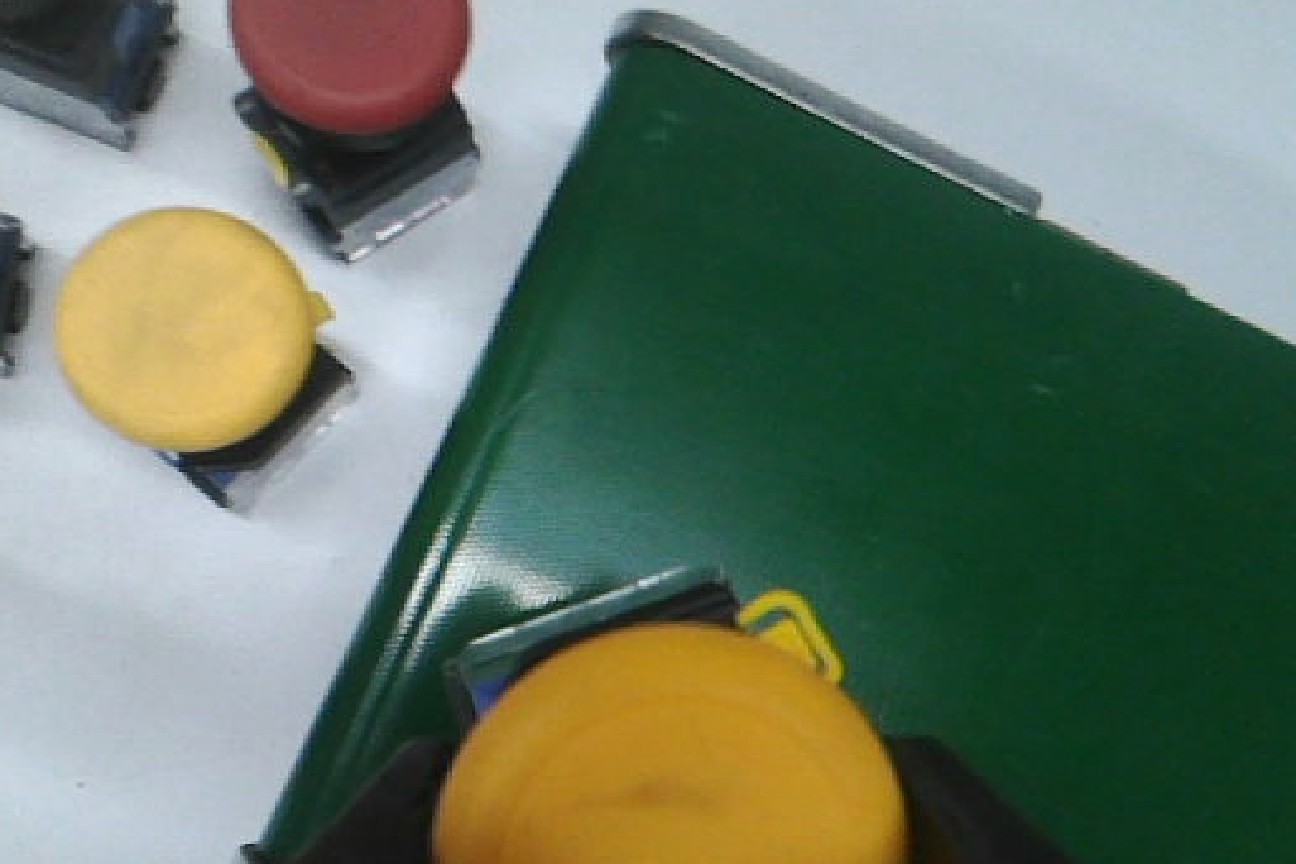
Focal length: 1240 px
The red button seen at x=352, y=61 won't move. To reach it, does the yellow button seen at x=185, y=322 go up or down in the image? up
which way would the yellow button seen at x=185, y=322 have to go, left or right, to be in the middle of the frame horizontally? right
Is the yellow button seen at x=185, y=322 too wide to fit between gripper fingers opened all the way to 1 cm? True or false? True.
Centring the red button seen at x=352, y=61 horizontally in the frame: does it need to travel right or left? right
